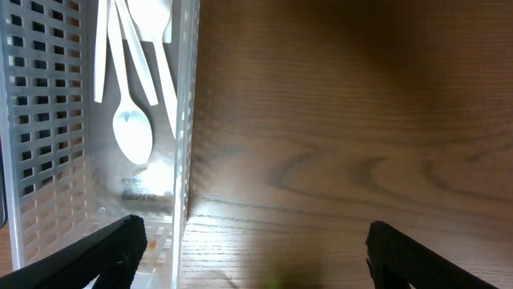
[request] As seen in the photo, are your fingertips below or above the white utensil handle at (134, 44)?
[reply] Below
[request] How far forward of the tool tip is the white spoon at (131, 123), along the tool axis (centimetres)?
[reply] Around 17.0 centimetres
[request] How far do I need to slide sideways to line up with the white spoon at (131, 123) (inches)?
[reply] Left: 4.9 inches
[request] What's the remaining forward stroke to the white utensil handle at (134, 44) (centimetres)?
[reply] Around 18.8 centimetres
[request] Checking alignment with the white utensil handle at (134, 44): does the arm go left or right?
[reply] Left
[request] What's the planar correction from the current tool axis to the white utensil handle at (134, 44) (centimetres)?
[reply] Left: 11.4 centimetres, up: 5.5 centimetres
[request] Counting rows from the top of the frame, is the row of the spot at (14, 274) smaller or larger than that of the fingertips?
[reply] Larger
